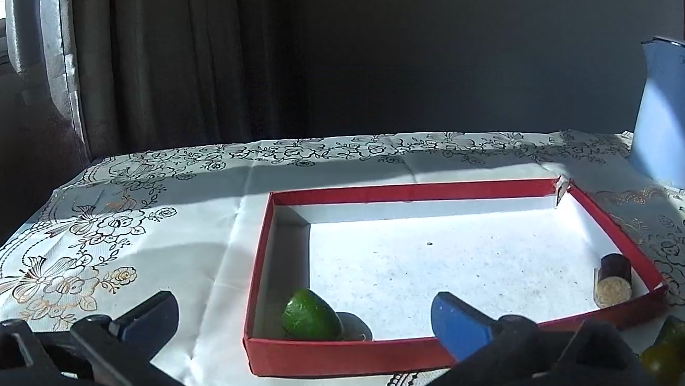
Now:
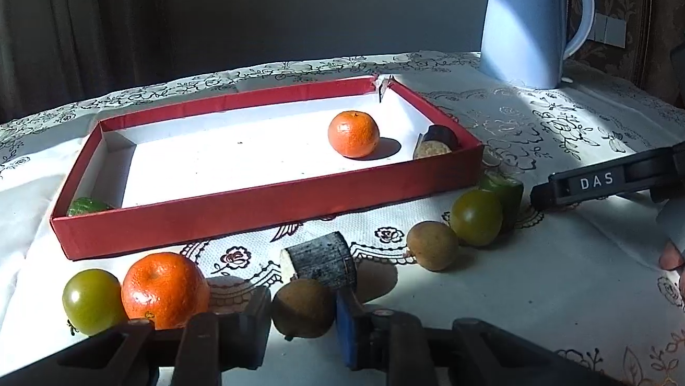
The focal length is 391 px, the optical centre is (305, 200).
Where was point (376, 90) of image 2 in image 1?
[555, 192]
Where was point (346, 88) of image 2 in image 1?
[529, 189]
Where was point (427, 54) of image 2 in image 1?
[578, 135]
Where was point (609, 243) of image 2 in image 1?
out of view
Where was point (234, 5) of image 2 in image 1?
[375, 51]
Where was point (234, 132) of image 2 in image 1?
[419, 227]
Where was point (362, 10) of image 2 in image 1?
[502, 70]
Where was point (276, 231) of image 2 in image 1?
hidden
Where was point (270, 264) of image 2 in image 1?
out of view
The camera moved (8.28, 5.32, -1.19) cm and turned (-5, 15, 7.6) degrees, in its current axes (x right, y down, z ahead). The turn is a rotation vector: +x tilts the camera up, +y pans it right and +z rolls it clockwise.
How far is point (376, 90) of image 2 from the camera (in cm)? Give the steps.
Same point in image 1: (555, 192)
Lens distortion: too large to triangulate
Estimated depth ~ 42.6 cm
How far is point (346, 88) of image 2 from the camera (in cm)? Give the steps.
Same point in image 1: (529, 189)
Lens distortion: too large to triangulate
Estimated depth ~ 41.8 cm
